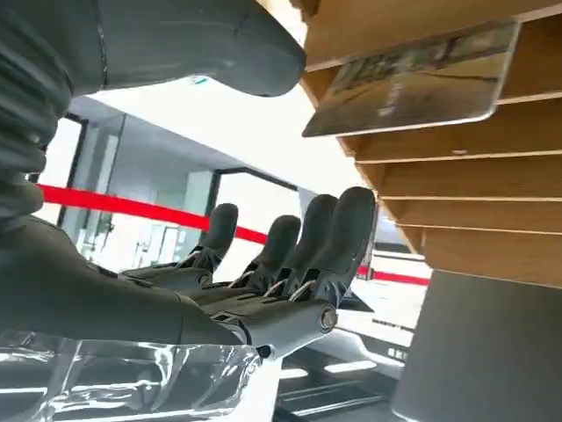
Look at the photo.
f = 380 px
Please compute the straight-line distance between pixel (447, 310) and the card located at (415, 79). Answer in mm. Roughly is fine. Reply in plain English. Straight line: 204 mm.
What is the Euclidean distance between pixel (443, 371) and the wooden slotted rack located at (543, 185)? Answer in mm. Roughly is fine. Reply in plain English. About 156 mm, straight-line.
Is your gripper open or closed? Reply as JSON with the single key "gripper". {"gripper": "open"}
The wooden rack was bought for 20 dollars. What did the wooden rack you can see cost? 20 dollars
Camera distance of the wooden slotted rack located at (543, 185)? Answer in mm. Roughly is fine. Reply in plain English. Around 140 mm.
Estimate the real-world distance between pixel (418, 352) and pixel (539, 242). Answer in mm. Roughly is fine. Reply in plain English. I get 121 mm.
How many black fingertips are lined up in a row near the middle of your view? There are four black fingertips in the row.
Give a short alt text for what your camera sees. Black robot hand beside a slatted wooden rack
